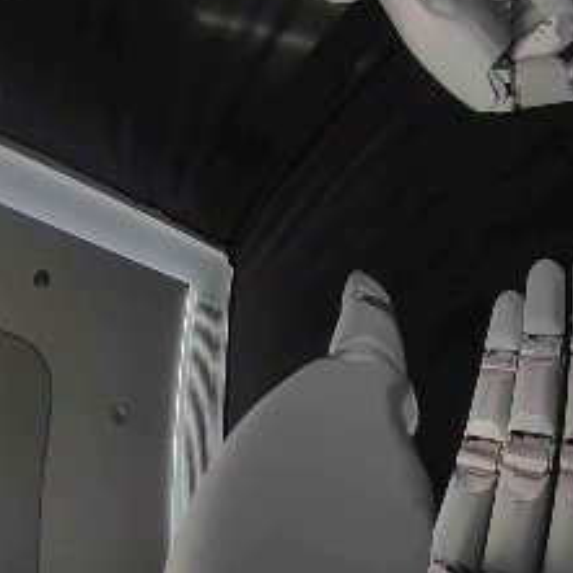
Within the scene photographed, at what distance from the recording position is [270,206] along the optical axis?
162.1 centimetres

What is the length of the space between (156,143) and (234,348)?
75.1 cm

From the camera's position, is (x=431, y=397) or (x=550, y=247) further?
(x=431, y=397)

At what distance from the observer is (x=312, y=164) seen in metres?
1.388

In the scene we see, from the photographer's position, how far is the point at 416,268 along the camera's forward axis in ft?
2.489

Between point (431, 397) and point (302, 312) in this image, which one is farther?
point (302, 312)

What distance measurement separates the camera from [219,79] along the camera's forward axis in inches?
49.42

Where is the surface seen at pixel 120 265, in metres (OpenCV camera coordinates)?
(-0.729, -0.092, 1.523)

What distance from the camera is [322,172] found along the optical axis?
4.223ft

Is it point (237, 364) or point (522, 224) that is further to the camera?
point (237, 364)

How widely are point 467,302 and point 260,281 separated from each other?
988 mm

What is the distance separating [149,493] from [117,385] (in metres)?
0.350

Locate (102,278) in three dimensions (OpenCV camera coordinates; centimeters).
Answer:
(-78.5, -5.2, 145.7)

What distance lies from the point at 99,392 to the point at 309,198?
0.982 metres

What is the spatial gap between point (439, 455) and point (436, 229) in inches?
15.69

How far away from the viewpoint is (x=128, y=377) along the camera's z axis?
4.507ft

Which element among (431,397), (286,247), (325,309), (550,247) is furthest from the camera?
(286,247)

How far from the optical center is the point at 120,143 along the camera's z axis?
1.374m

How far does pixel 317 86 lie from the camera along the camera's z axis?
1307 mm

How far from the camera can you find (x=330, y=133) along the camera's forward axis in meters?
1.337

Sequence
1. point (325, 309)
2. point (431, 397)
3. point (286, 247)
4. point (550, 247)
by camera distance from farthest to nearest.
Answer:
point (286, 247), point (325, 309), point (431, 397), point (550, 247)

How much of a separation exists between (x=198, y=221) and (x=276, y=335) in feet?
2.403

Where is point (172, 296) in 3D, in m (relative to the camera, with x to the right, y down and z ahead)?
(-0.521, 0.023, 1.620)
